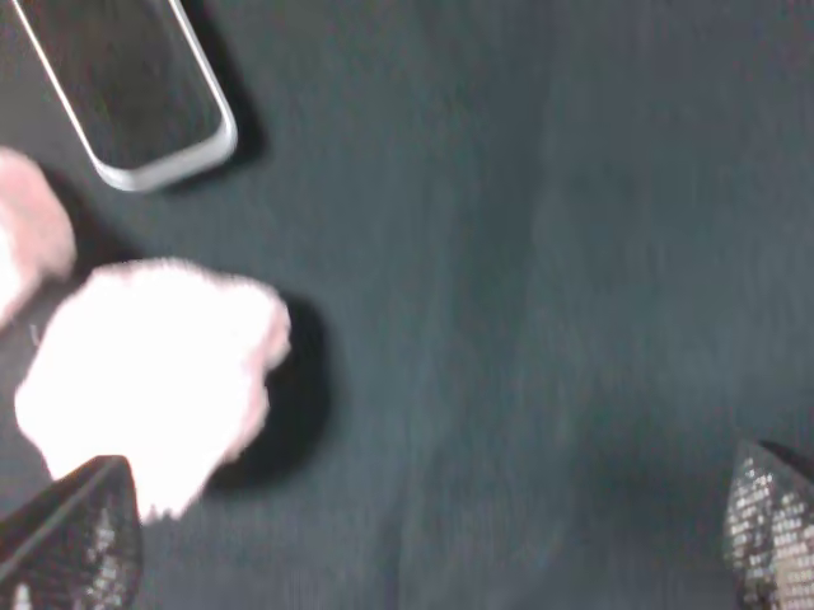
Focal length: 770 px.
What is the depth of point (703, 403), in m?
0.390
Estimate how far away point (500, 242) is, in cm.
36.9
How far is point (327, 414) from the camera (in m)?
0.366
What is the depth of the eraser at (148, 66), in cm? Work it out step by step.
Physical span ~ 6.3 cm
Edges: (64, 107), (198, 43)
Span in pixels = sqrt((198 - 64)**2 + (107 - 43)**2) = 148 px
Depth = focal length * physical span / span in pixels = 770 * 6.3 / 148 = 32.8 cm
